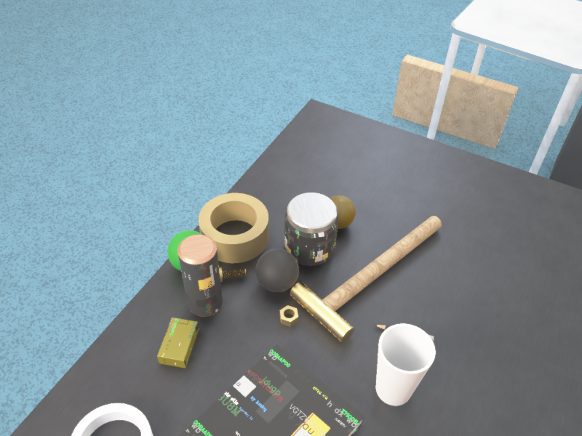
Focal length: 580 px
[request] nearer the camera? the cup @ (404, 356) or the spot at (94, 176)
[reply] the cup @ (404, 356)
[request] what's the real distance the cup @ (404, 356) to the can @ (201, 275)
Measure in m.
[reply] ~0.297 m
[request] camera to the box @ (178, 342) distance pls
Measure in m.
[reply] ~0.817 m
